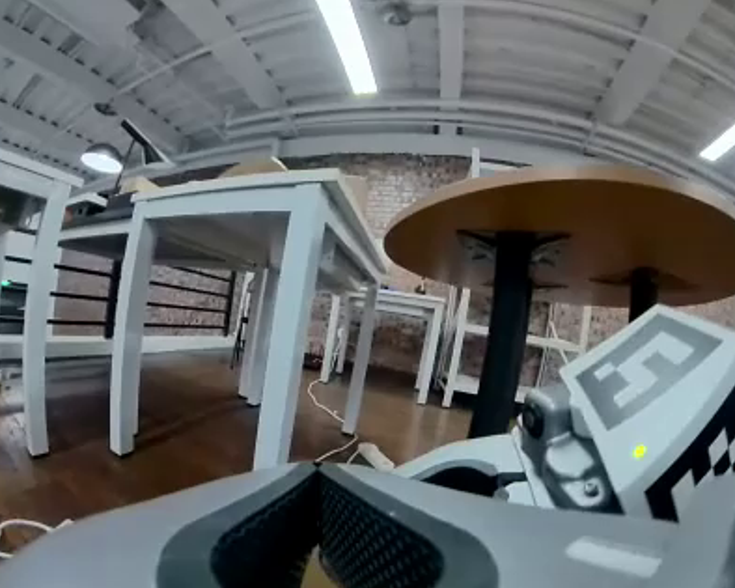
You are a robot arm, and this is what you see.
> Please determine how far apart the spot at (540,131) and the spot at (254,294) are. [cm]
I'd say 305.3 cm.
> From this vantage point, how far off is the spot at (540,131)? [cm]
It's about 251.1 cm away.
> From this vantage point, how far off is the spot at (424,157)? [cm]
I'd estimate 292.9 cm.
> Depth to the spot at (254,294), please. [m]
About 1.343 m.
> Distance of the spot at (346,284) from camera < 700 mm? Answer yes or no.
No
